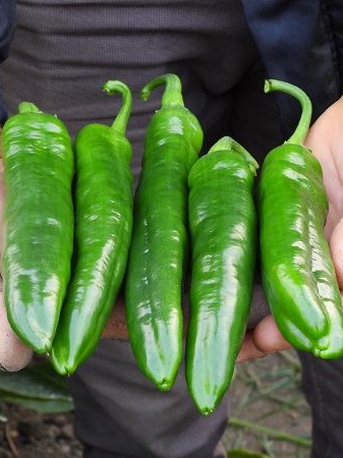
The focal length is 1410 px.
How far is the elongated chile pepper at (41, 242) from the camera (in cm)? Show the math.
Edge pixels: (37, 109), (36, 352)
Physical size: about 13.6 cm
Size in pixels = sqrt((37 - 36)^2 + (352 - 109)^2) = 243 px
Distance = focal length * physical size / size in pixels = 1410 * 13.6 / 243 = 78.9 cm
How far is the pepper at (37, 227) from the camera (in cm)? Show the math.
Edge pixels: (36, 106), (36, 352)
Physical size: about 13.7 cm
Size in pixels = 352 - 106 = 246 px
Distance = focal length * physical size / size in pixels = 1410 * 13.7 / 246 = 78.5 cm
